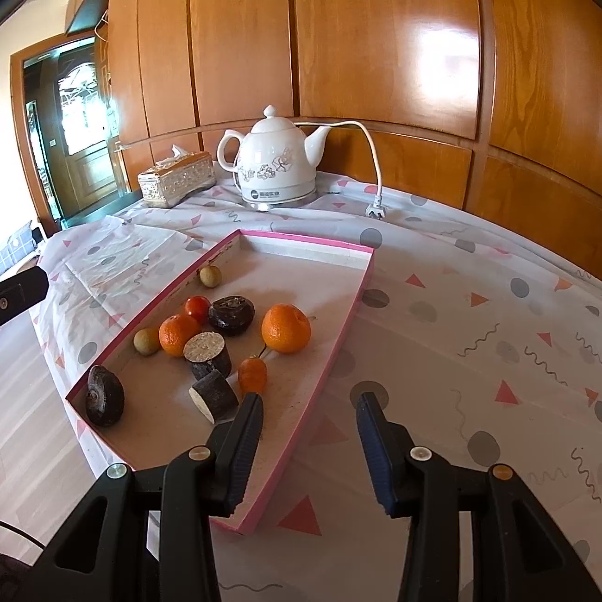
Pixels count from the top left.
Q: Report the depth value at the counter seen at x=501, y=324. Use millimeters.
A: 272 mm.
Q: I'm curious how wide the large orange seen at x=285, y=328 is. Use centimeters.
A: 4.1 cm.
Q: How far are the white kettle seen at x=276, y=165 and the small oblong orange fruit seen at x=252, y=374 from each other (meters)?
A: 0.386 m.
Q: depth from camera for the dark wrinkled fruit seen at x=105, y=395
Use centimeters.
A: 17.4 cm.
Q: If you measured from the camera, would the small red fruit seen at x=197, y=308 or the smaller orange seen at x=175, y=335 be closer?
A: The smaller orange.
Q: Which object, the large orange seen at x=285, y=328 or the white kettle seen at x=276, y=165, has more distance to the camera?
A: The white kettle.
